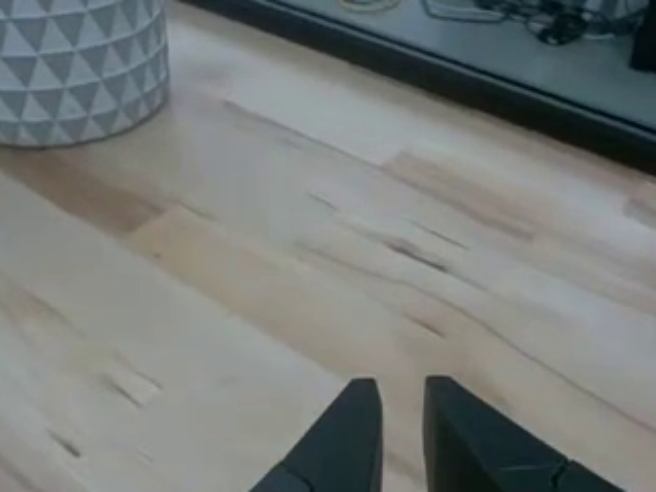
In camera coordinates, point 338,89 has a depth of 433mm.
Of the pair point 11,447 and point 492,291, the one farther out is point 492,291.
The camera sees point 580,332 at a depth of 273mm.
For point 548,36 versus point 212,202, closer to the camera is point 212,202.
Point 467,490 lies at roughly 80mm from the camera.
